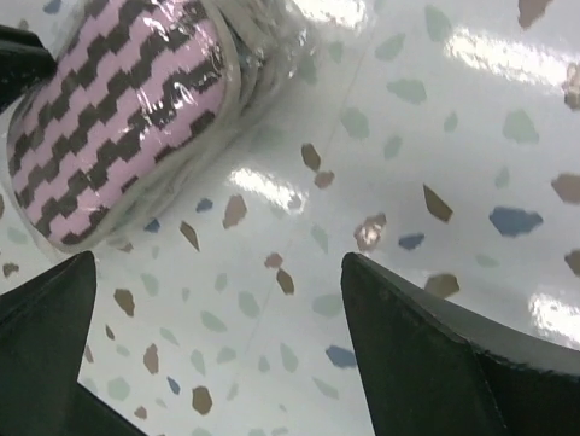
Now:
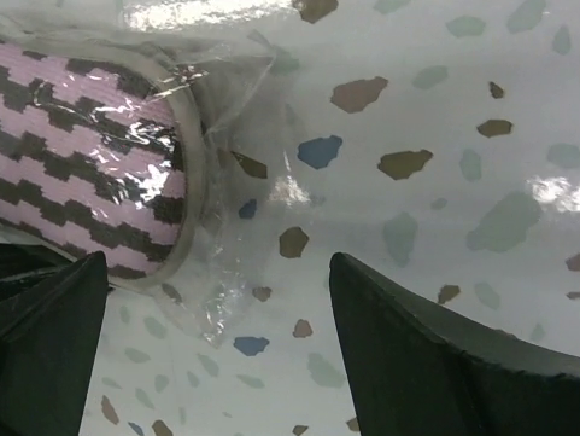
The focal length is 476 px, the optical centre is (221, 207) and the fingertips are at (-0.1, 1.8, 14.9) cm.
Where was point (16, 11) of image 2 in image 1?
out of view
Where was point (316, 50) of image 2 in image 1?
[562, 134]
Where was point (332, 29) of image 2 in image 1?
out of view
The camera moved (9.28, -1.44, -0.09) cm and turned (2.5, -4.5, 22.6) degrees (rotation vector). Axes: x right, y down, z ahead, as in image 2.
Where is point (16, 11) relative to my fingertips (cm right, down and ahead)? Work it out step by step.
In image 1: out of view, so can't triangulate
Depth ≈ 23.8 cm
Right of the camera ≈ -10.4 cm
Down from the camera ≈ -9.9 cm
Offset = (right, down, depth) - fingertips = (-10.4, -9.9, 23.8) - (-0.1, 1.8, 14.9) = (-10.3, -11.7, 8.9) cm
If I closed now, would that point be between the fingertips? no
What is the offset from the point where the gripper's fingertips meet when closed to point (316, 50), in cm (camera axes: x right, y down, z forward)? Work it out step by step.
In image 1: (562, 134)
Lens distortion: small
With the camera's turn undone = (562, 134) rotated by (-2.5, 4.5, -22.6) degrees = (562, 13)
Shift in x = 562 - 316 = 246 px
Pixels from centre = 562 - 221 = 341 px
Depth = (focal length · move right - pixels from centre · move ahead) / shift = (476 · 9.28 - 341 · (-0.09)) / 246 = (4417.28 - (-30.69)) / 246 = 4447.97 / 246 = 18.1 cm
Right of the camera = (x - centre x) · depth / focal length = (316 - 221) · 18.1 / 476 = 3.6 cm
Down from the camera = (y - centre y) · depth / focal length = (50 - 207) · 18.1 / 476 = -6.0 cm
Offset = (right, down, depth) - fingertips = (3.6, -6.0, 18.1) - (-0.1, 1.8, 14.9) = (3.7, -7.8, 3.2) cm
If I closed now, would that point be between the fingertips? no
